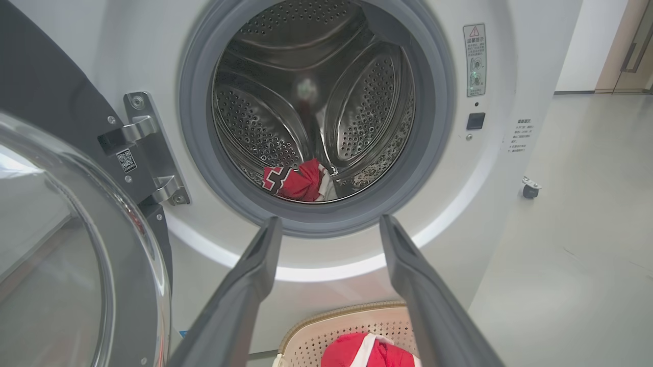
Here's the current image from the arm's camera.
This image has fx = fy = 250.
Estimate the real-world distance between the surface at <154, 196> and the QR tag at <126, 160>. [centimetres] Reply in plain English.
Close to 5.3 cm.
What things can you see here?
A front-loading washing machine, red and white fabric items, a beige basket, two dark gripper fingers and a pale floor.
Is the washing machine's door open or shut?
Open
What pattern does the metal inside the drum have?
Lots of small round holes
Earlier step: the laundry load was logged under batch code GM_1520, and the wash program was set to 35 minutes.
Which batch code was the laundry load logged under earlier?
The laundry load was logged under batch code GM_1520.
